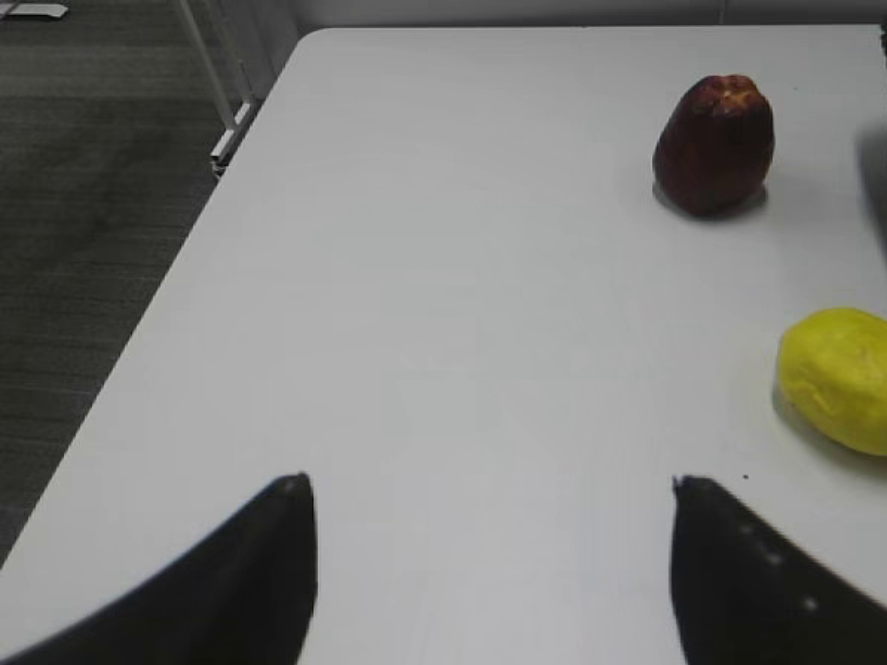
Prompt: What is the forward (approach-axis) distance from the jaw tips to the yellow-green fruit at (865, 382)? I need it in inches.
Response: Close to 10.0 inches.

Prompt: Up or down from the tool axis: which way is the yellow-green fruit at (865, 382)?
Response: It's down.

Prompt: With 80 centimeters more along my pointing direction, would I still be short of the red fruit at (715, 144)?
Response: No.

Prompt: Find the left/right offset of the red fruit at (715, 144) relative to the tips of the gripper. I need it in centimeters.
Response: Looks like 16.0 centimeters right.

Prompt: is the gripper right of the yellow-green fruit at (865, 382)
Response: No.

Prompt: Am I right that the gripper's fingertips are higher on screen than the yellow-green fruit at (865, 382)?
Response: No.

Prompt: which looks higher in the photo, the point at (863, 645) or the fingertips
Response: The fingertips are higher in the photo.

